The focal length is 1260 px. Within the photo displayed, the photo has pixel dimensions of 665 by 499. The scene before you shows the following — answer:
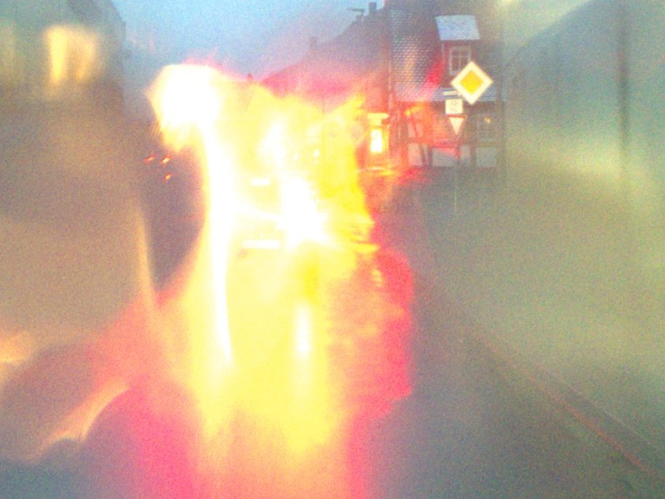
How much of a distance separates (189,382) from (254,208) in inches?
347

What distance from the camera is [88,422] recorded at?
7.86 meters

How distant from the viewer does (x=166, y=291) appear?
1756cm

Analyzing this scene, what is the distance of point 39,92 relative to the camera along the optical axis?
53356mm

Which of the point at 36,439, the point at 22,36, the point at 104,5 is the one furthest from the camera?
the point at 104,5

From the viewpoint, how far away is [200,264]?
58.1 ft

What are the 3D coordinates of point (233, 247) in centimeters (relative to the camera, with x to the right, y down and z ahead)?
(-137, -3, 1766)

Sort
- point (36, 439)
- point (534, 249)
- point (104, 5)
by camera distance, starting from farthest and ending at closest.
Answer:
point (104, 5) → point (534, 249) → point (36, 439)

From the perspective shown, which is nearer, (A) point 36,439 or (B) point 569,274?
(A) point 36,439

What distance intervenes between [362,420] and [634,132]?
7.21 m

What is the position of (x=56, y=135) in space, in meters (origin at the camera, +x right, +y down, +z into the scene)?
(-11.84, -4.67, 53.95)

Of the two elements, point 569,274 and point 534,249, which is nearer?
point 569,274

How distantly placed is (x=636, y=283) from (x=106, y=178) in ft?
170

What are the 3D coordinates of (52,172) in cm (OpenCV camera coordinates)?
(-1074, -282, 4851)

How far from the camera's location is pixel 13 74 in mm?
53320

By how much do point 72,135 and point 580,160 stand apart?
42.3m

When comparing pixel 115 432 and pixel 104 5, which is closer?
pixel 115 432

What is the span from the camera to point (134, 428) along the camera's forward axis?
7.49 metres

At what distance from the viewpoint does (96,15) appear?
6898cm

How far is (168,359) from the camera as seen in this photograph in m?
10.0

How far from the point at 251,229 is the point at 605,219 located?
216 inches

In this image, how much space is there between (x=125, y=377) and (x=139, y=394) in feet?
2.87

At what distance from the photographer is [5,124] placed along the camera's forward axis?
175 feet
